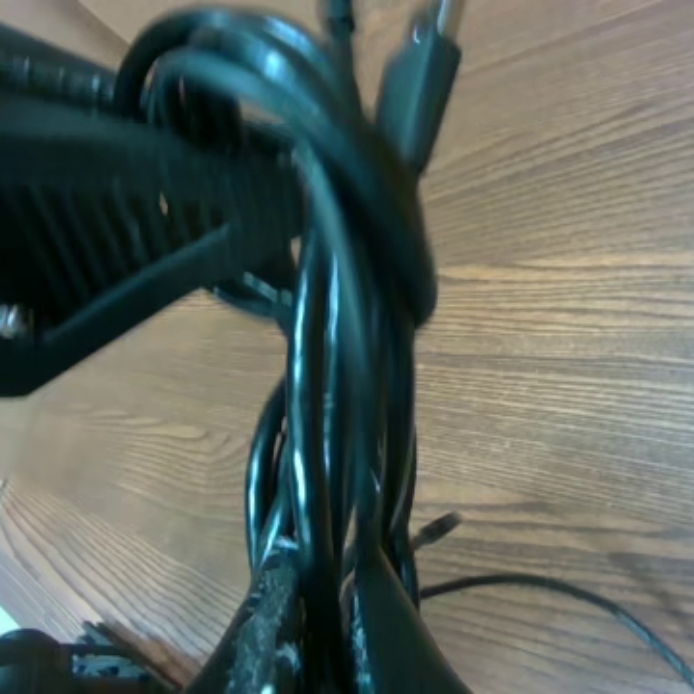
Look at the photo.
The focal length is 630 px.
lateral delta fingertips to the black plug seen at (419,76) right by 11mm
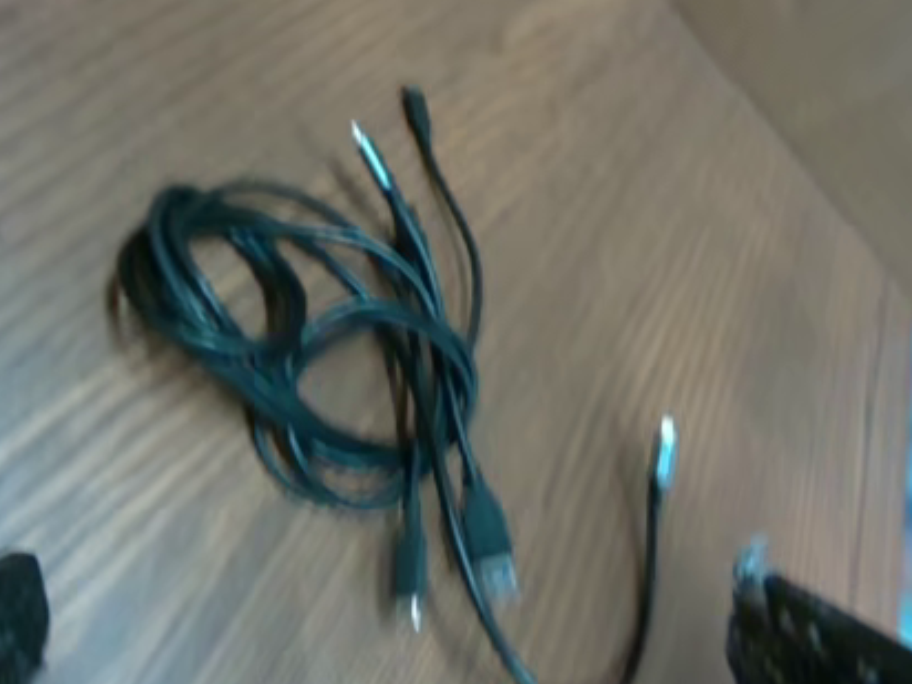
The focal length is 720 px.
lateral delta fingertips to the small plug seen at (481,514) right by 32mm
